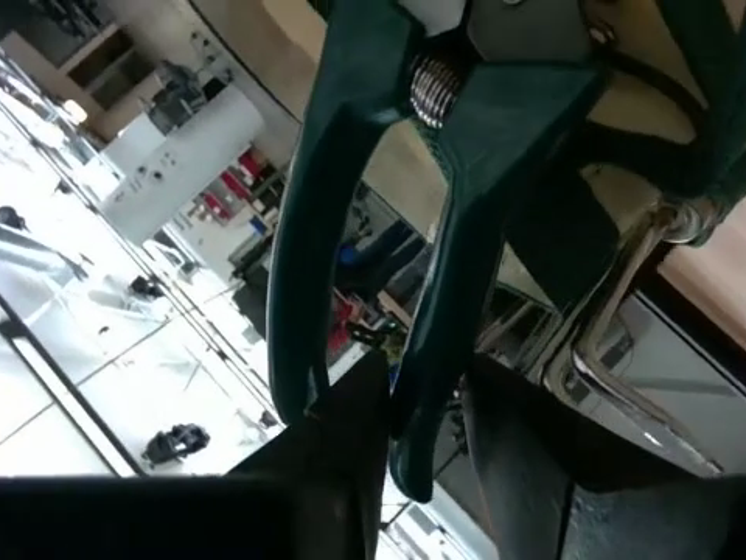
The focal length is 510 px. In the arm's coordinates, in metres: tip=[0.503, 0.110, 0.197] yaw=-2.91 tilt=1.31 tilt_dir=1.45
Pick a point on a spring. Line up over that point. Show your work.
Spring: pixel (437, 80)
Spot straight below the gripper: (565, 264)
Error right in the picture ≈ -0.043 m
Error up in the picture ≈ 0.023 m
Picture right, in the arm's axes = (cos(yaw), sin(yaw)) = (cos(-2.91), sin(-2.91)) = (-0.973, -0.230)
Picture up, in the arm's axes = (-sin(yaw), cos(yaw)) = (0.230, -0.973)
Move = error right × picture right + error up × picture up = -0.043 × (-0.973, -0.230) + 0.023 × (0.230, -0.973) = (0.047, -0.012) m
New position = tip + move = (0.503, 0.110) + (0.047, -0.012) = (0.550, 0.098) m
Distance to move = √(0.047² + (-0.012)²) = 0.049 m
Lined up before moving (within 0.02 m)? 0.049 ≥ 0.02, so no
